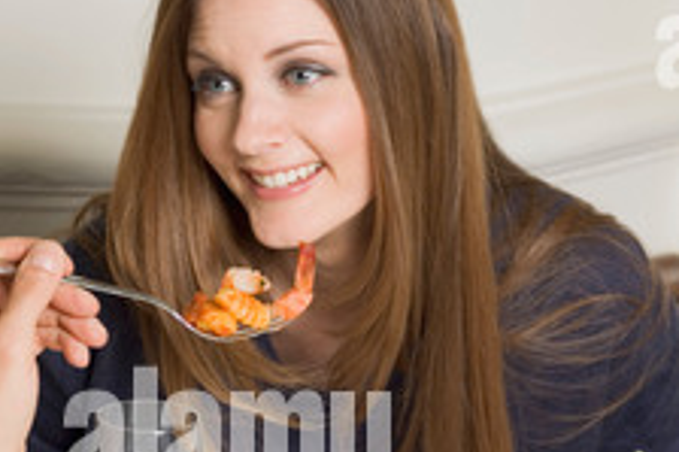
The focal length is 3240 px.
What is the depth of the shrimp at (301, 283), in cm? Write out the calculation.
Edge pixels: (314, 251), (277, 325)
Real size ≈ 5.6 cm
Size in the image = √((314 − 277)² + (325 − 251)²) = 83 px
Depth = focal length × real size / size in the image = 3240 × 5.6 / 83 = 218.6 cm
